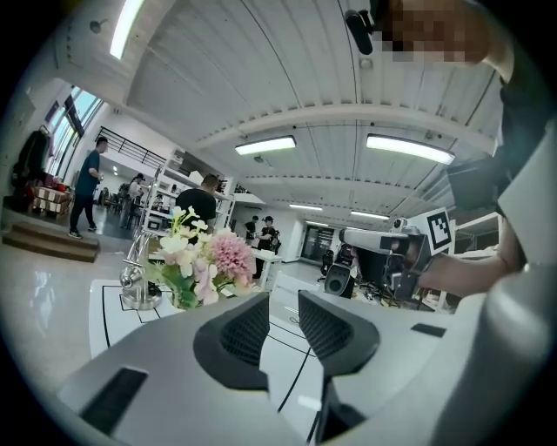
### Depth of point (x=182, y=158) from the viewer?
~220.6 cm.

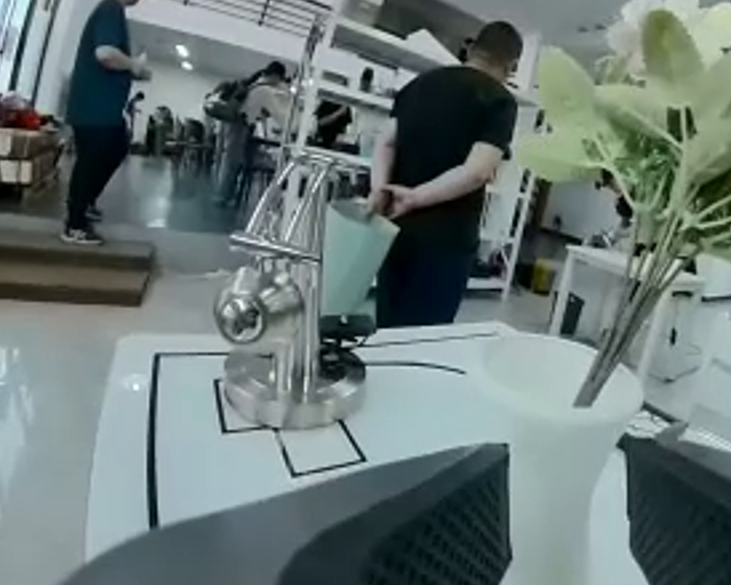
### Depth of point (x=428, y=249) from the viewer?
~130.9 cm.

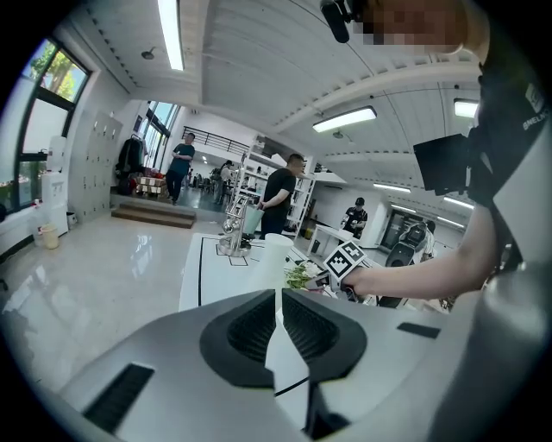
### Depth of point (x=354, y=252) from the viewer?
~30.3 cm.

